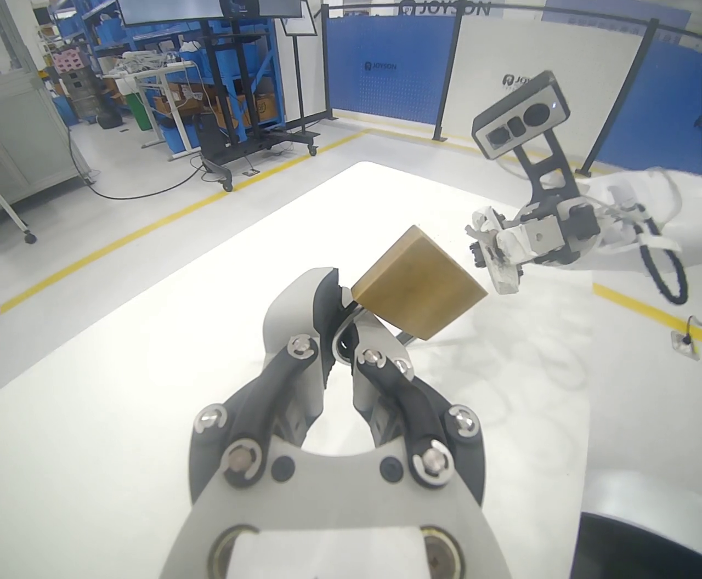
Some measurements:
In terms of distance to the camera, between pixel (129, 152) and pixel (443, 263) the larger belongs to pixel (129, 152).
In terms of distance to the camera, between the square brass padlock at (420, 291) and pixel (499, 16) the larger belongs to pixel (499, 16).
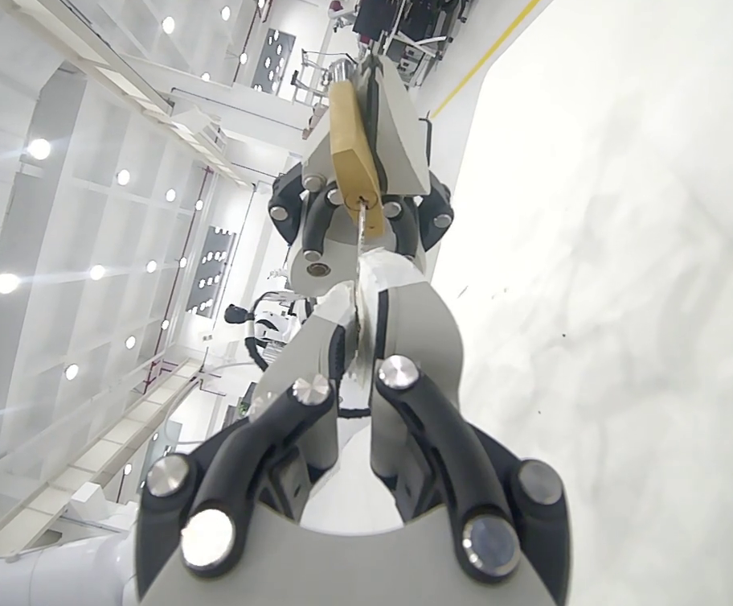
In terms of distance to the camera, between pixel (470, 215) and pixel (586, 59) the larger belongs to pixel (470, 215).
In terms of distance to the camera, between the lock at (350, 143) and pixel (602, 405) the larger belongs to pixel (602, 405).
